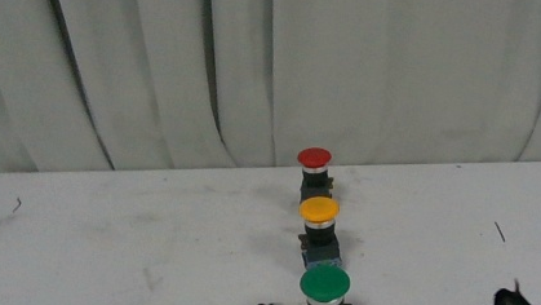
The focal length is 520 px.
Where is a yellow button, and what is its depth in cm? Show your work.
Position in the image: (316, 208)
Edge pixels: (300, 210), (338, 210)
Apparent span = 338 - 300 = 38 px
True span ≈ 3.6 cm
Distance from the camera = focal length × true span / apparent span = 520 × 3.6 / 38 = 49.3 cm
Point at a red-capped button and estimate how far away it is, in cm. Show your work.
Position in the image: (314, 157)
Edge pixels: (297, 158), (331, 158)
Apparent span = 331 - 297 = 34 px
True span ≈ 3.8 cm
Distance from the camera = focal length × true span / apparent span = 520 × 3.8 / 34 = 58.1 cm
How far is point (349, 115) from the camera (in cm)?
66.4
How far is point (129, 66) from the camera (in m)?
0.62
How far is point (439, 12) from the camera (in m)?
0.58
